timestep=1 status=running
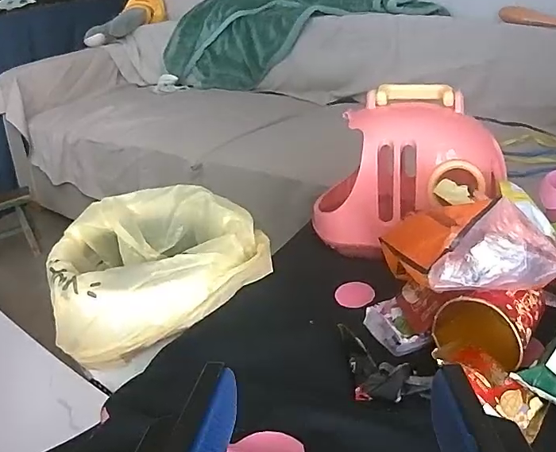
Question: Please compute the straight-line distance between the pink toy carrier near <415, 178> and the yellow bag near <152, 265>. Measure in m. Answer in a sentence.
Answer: The pink toy carrier near <415, 178> and the yellow bag near <152, 265> are 0.266 m apart.

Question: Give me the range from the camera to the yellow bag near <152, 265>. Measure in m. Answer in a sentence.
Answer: The yellow bag near <152, 265> has a depth from the camera of 0.457 m.

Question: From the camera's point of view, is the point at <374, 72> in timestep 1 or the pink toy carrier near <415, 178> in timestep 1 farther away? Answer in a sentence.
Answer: Given the pink toy carrier near <415, 178> in timestep 1 and the point at <374, 72> in timestep 1, the farther one from the lens is the point at <374, 72> in timestep 1.

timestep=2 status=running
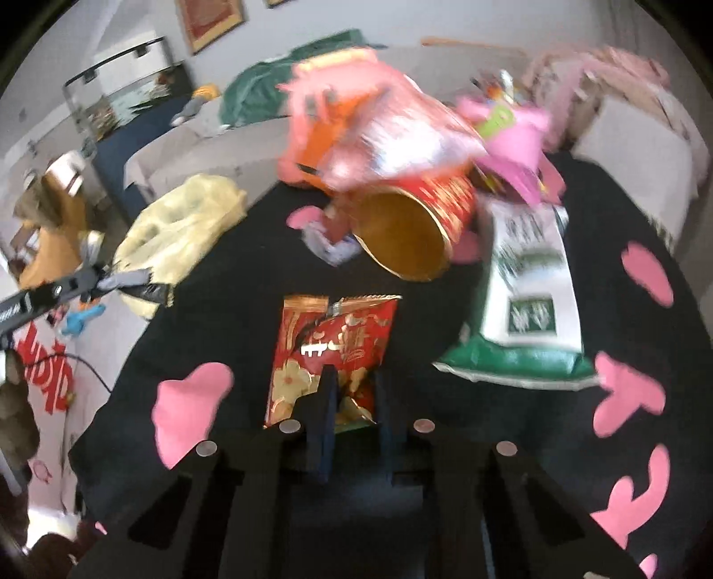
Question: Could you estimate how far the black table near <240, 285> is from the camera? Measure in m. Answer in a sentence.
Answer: The z-distance from the camera to the black table near <240, 285> is 0.226 m.

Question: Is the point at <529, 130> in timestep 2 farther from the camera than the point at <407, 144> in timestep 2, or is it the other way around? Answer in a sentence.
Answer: Of the point at <529, 130> in timestep 2 and the point at <407, 144> in timestep 2, the more distant from the viewpoint is the point at <529, 130> in timestep 2.

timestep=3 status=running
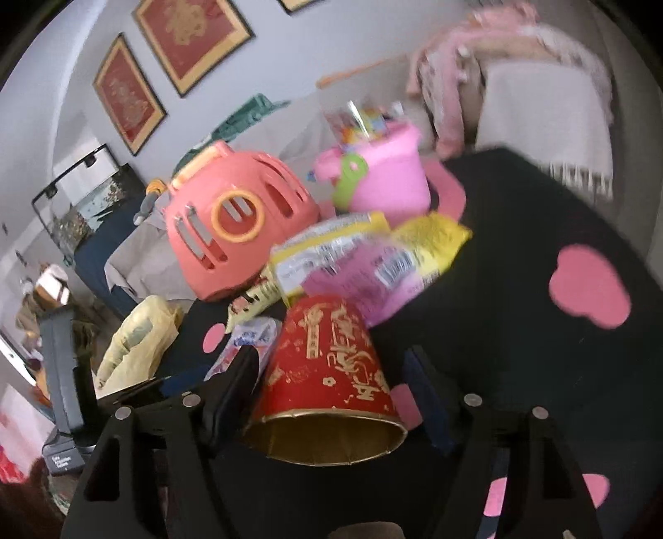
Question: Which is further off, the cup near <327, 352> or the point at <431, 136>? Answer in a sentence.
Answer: Of the pair the cup near <327, 352> and the point at <431, 136>, the one farther out is the point at <431, 136>.

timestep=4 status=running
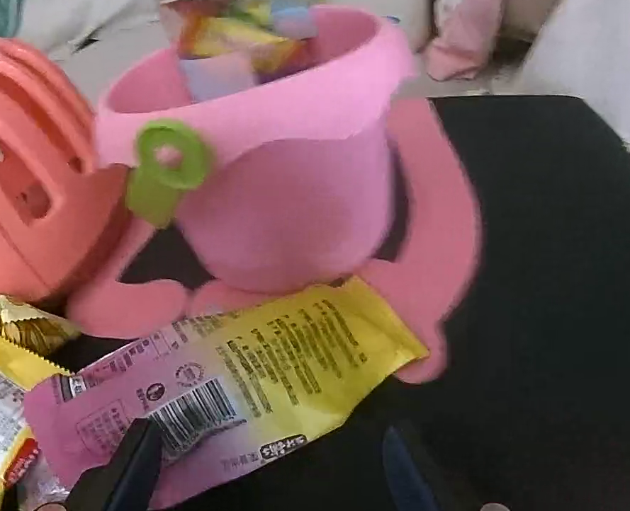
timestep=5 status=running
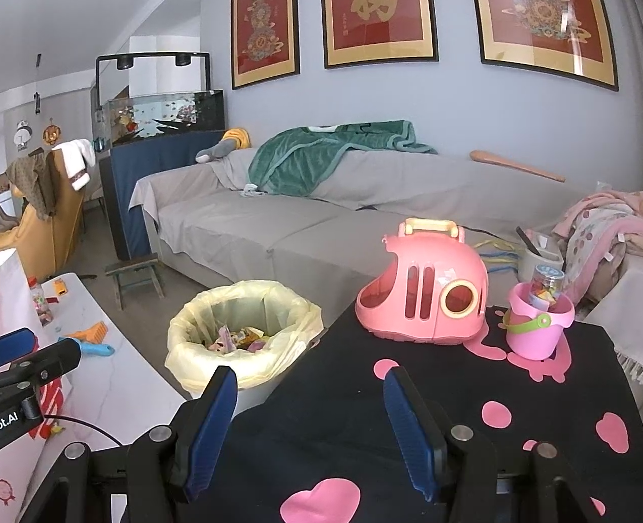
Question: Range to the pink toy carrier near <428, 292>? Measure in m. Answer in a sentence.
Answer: The distance from the camera to the pink toy carrier near <428, 292> is 0.411 m.

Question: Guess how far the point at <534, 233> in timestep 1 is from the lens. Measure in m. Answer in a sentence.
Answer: The distance from the camera to the point at <534, 233> in timestep 1 comes out to 0.307 m.

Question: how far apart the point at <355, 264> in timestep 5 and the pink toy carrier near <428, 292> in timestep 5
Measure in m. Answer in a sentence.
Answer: The direct distance between the point at <355, 264> in timestep 5 and the pink toy carrier near <428, 292> in timestep 5 works out to 0.516 m.

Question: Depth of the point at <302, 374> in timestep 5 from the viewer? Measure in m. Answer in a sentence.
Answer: The distance from the camera to the point at <302, 374> in timestep 5 comes out to 0.402 m.

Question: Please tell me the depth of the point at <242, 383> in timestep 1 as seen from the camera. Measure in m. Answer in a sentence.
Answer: Looking through the camera, the point at <242, 383> in timestep 1 is about 0.360 m away.

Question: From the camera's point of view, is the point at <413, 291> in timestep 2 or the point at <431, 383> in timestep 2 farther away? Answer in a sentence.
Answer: Out of the point at <431, 383> in timestep 2 and the point at <413, 291> in timestep 2, the one further from the camera is the point at <413, 291> in timestep 2.

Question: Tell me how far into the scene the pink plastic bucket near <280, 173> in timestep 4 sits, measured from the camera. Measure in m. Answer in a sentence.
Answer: The distance from the camera to the pink plastic bucket near <280, 173> in timestep 4 comes out to 0.130 m.

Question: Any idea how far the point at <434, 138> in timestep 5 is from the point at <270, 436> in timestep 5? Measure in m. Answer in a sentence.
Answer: The distance of the point at <434, 138> in timestep 5 from the point at <270, 436> in timestep 5 is about 1.520 m.

